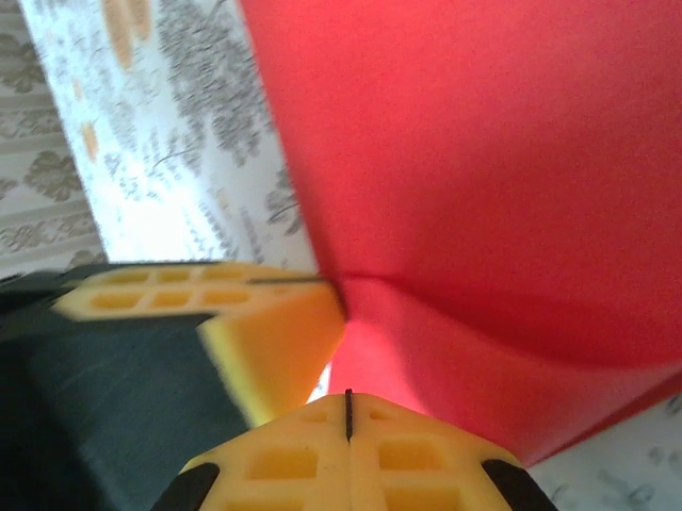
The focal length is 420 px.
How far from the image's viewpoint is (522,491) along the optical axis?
0.054 meters

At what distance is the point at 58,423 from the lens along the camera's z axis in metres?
0.077

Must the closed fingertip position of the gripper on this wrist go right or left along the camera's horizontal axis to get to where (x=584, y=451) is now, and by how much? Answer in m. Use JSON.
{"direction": "right", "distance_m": 0.039}

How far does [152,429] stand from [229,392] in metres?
0.016

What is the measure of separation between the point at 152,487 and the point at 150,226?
0.221m

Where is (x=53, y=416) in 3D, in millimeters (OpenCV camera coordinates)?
(-54, 30, 76)

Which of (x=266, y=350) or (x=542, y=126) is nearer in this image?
(x=542, y=126)

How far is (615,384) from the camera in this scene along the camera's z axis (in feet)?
0.201

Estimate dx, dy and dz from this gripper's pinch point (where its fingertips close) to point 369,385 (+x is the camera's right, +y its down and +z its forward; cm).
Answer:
(0.6, 0.1, 2.4)

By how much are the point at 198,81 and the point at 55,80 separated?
1.214ft

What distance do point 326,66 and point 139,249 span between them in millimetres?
296

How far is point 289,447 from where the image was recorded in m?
0.069

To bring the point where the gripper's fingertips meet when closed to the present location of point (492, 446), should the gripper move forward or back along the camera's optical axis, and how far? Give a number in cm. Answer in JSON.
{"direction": "back", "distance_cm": 2.8}

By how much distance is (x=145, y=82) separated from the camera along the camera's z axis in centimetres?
19.1

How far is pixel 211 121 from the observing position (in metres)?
0.146

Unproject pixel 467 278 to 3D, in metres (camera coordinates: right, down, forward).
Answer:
(0.023, 0.004, 0.077)

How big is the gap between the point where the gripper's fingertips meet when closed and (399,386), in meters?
0.018

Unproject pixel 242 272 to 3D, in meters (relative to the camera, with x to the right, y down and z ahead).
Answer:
(-0.028, 0.005, 0.115)

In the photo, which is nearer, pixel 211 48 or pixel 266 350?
pixel 266 350

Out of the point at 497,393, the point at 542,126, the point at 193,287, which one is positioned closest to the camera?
the point at 542,126

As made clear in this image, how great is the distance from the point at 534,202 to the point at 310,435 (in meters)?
0.052

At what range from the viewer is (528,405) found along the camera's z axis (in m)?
0.075

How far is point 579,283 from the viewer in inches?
2.41

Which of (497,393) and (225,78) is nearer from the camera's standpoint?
(497,393)

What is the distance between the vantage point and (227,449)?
0.066m

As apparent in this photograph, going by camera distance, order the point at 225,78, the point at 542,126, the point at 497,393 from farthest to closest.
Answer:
the point at 225,78 → the point at 497,393 → the point at 542,126
